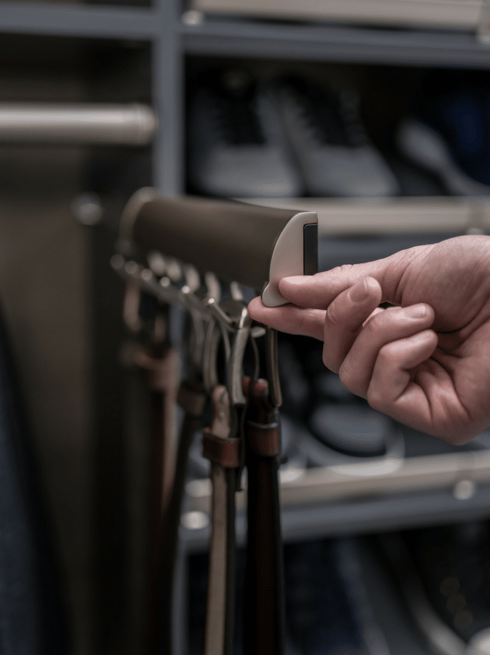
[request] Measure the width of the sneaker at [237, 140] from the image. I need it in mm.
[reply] 106mm
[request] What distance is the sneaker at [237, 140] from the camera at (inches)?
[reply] 38.3in
